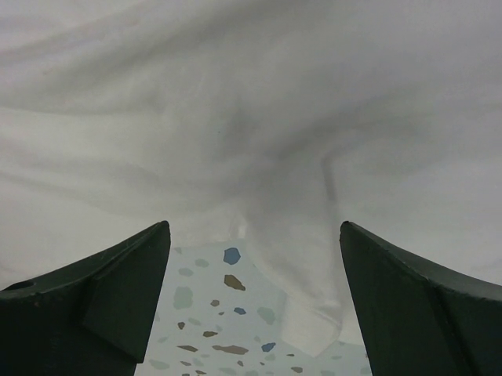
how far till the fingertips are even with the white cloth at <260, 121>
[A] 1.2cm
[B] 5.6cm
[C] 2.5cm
[B]
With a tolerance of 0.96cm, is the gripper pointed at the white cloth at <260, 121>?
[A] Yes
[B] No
[B]
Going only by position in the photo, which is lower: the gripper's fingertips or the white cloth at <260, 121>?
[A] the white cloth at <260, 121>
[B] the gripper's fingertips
[B]
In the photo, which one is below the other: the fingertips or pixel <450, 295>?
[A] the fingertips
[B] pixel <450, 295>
[B]
